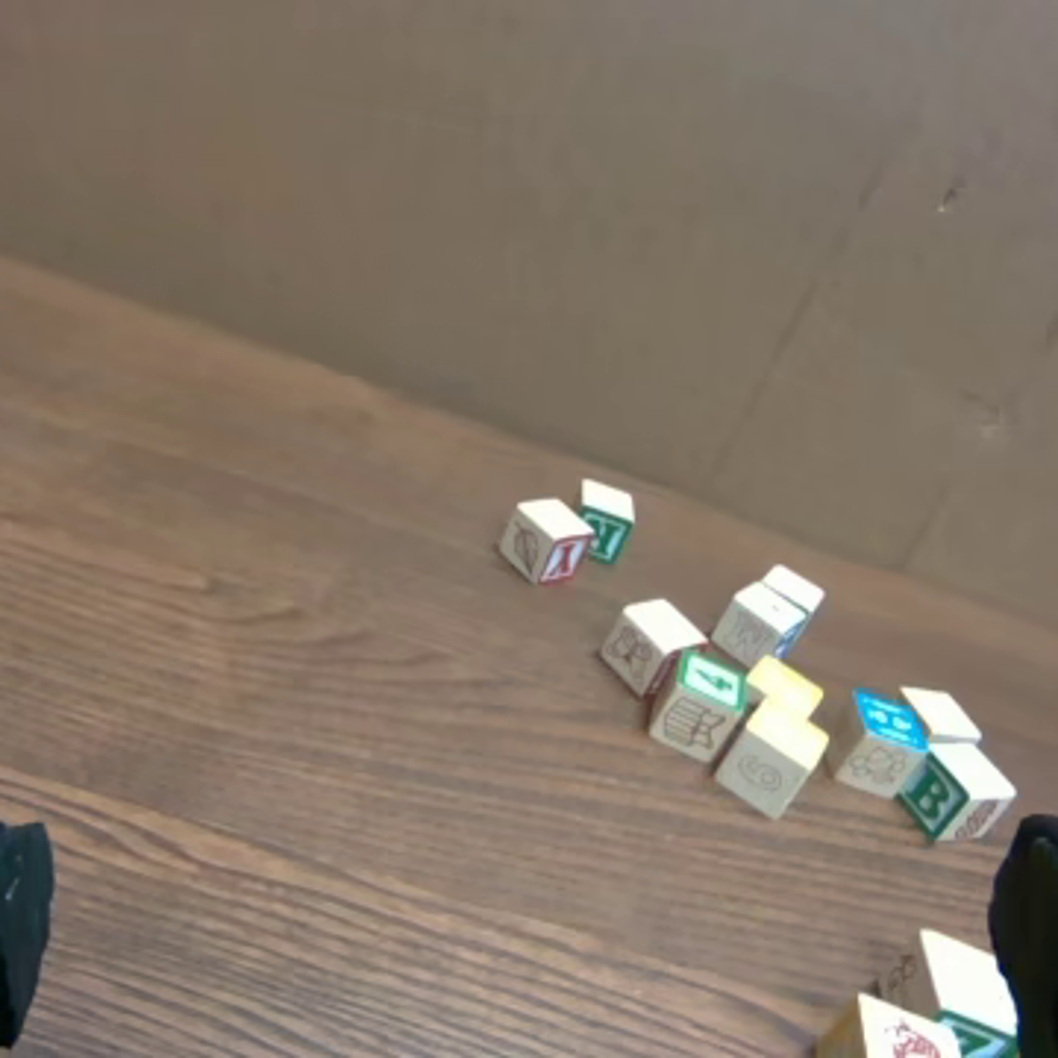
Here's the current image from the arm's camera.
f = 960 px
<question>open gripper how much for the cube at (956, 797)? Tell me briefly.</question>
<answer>Looks like 1.6 inches.</answer>
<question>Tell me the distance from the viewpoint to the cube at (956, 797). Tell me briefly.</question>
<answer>Depth: 15.8 inches.</answer>
